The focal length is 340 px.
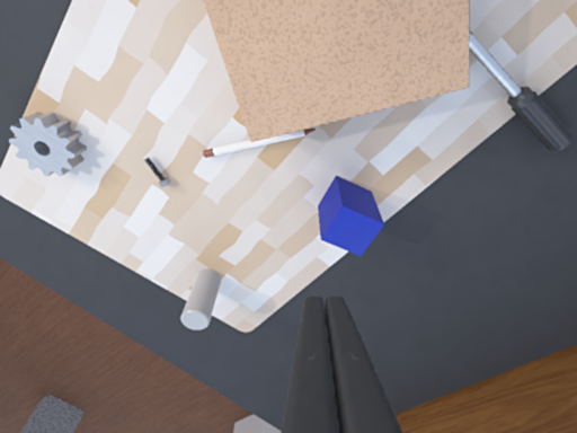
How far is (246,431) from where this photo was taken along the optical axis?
2238 mm

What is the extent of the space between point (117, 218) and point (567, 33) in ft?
1.477

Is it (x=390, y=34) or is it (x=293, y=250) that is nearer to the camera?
(x=390, y=34)

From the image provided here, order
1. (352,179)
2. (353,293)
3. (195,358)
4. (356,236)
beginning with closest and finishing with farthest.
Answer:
(356,236)
(352,179)
(353,293)
(195,358)

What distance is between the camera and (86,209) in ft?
1.219

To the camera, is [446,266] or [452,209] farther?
[446,266]

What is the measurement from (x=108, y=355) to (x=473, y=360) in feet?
6.957

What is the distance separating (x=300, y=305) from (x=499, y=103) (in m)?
0.309

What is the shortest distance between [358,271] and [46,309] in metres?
2.023

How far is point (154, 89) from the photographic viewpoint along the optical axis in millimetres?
303

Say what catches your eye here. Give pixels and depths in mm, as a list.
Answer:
- box (337,56): 233 mm
- screwdriver (525,102): 281 mm
- pen (248,144): 320 mm
- gear (54,137): 307 mm
- bolt (157,173): 338 mm
- cylinder (202,300): 367 mm

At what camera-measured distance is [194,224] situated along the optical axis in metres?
0.378

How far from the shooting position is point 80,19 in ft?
0.905

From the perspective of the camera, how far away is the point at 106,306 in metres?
0.454

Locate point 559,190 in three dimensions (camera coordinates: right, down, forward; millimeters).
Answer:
(275, -27, 345)

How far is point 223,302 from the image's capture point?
44.1 cm

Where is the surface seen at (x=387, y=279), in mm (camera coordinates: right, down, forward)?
(120, 76, 414)

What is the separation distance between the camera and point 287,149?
329 mm
